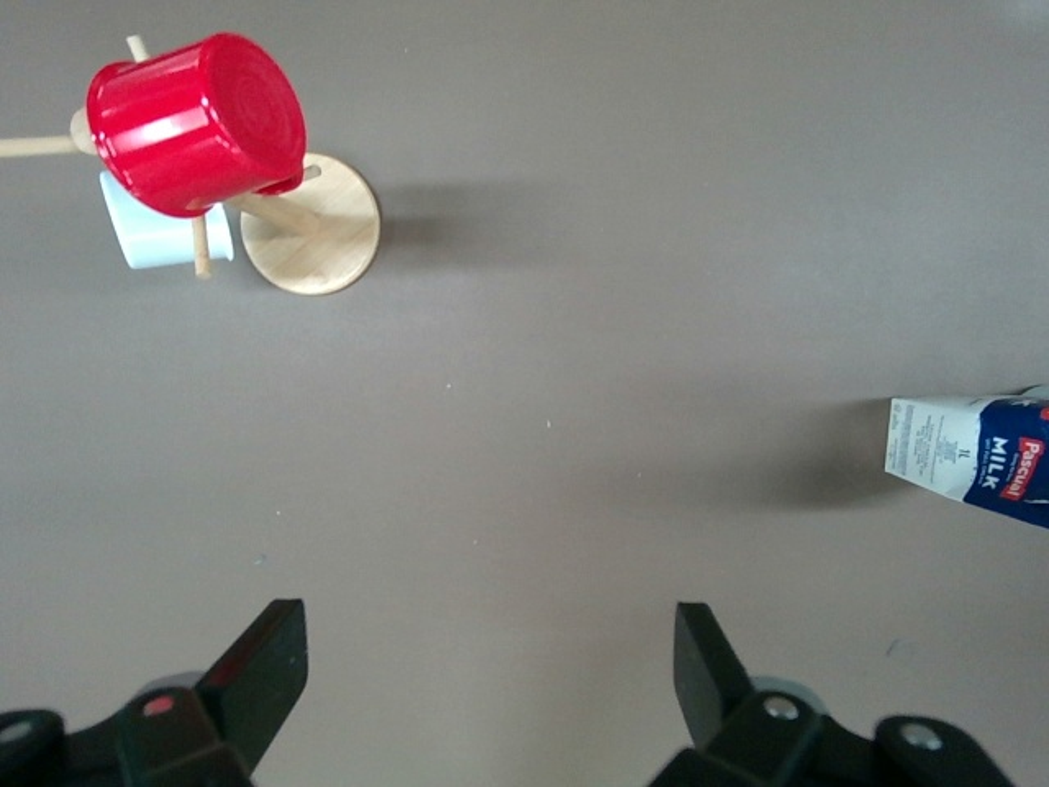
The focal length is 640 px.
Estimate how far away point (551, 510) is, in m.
0.61
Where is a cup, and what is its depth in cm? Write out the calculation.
Location: (199, 123)
Edges: (99, 155), (298, 99)
Apparent size = sqrt((298 - 99)**2 + (155 - 99)**2) = 207 px
True size ~ 9.5 cm
Distance = focal length * true size / apparent size = 640 * 9.5 / 207 = 29.4 cm
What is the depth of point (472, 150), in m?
0.57
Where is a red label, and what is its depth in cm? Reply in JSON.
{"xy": [1013, 492], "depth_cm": 45.1}
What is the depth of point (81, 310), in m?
0.59
